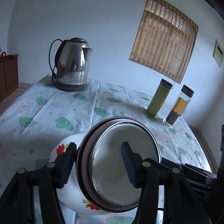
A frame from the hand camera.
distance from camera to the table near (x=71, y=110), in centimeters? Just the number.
34.7
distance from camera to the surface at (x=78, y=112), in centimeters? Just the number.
35.3
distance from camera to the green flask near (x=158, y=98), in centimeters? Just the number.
45.6
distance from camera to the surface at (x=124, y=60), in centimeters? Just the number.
157.4
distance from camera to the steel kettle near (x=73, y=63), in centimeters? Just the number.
40.5
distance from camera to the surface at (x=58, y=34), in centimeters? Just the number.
120.2
